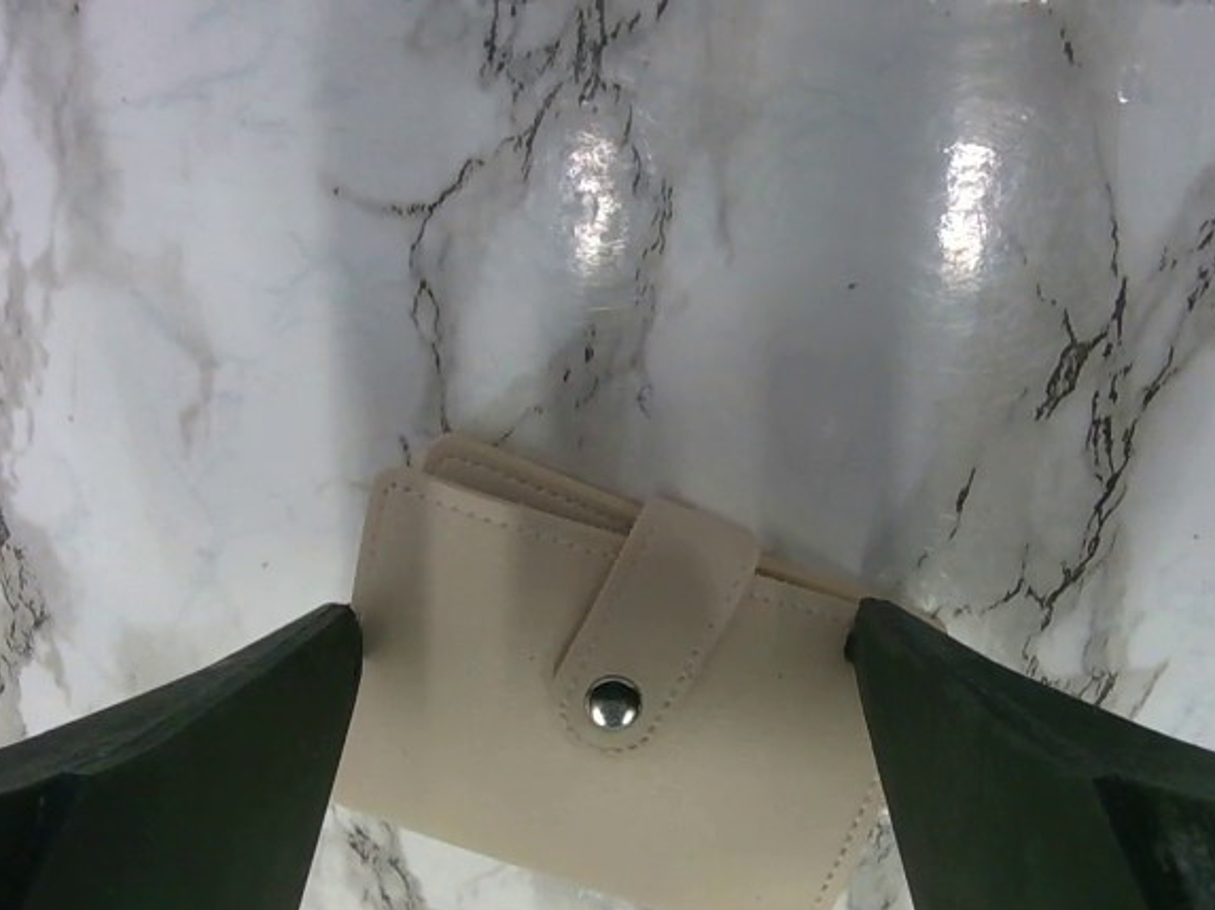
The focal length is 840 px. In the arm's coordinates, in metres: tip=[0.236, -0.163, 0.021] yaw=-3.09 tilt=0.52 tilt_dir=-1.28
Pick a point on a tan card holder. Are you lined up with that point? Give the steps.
Tan card holder: pixel (702, 790)
Going straight down, the gripper lands at: (605, 623)
Offset right in the image ≈ 0.018 m
Offset up in the image ≈ -0.034 m
Image right, in the arm's axes = (cos(yaw), sin(yaw)) = (cos(-3.09), sin(-3.09)) = (-0.999, -0.052)
Image up, in the arm's axes = (-sin(yaw), cos(yaw)) = (0.052, -0.999)
Move = offset right × image right + offset up × image up = 0.018 × (-0.999, -0.052) + (-0.034) × (0.052, -0.999) = (-0.020, 0.033) m
Target = tip + move = (0.236, -0.163) + (-0.020, 0.033) = (0.216, -0.130) m
Length of the move = √((-0.020)² + 0.033²) = 0.039 m
Lined up (within 0.02 m)? 0.039 ≥ 0.02, so no
